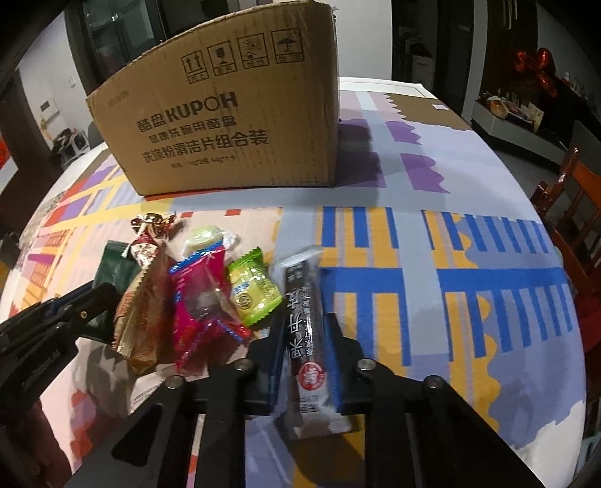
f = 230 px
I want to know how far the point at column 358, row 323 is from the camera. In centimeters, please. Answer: The camera is 12.6 centimeters from the point at column 358, row 323.
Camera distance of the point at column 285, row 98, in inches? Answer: Close to 4.8 inches.
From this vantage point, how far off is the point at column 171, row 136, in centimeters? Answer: Close to 15.1 centimeters.
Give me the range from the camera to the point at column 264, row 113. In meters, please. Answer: About 0.133 meters.
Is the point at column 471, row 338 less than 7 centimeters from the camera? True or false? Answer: False.
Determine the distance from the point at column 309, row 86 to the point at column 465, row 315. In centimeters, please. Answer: It comes to 17.2 centimeters.
